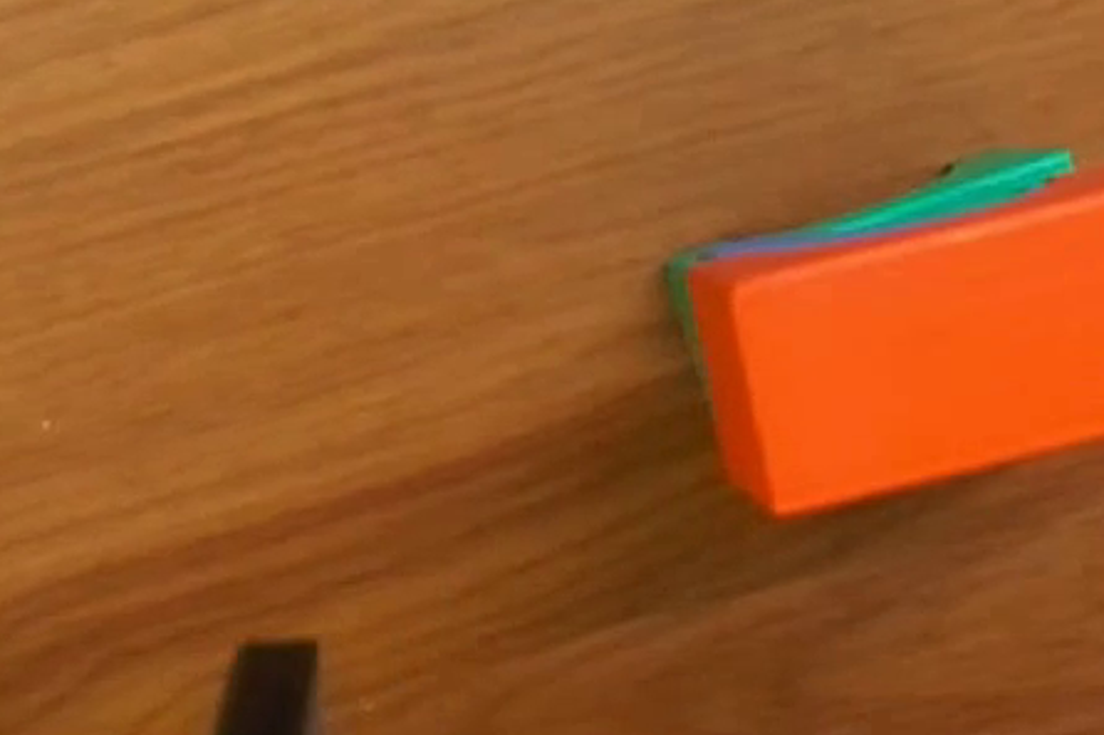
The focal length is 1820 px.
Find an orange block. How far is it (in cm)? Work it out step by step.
Position in the image: (971, 342)
Edge pixels: (947, 223), (1002, 461)
Span in the image = sqrt((1002 - 947)^2 + (461 - 223)^2) = 244 px
True span ≈ 3.4 cm
Distance from the camera = focal length * true span / span in the image = 1820 * 3.4 / 244 = 25.4 cm
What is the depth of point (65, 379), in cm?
30.5
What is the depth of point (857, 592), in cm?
32.4
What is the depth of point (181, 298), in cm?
30.4
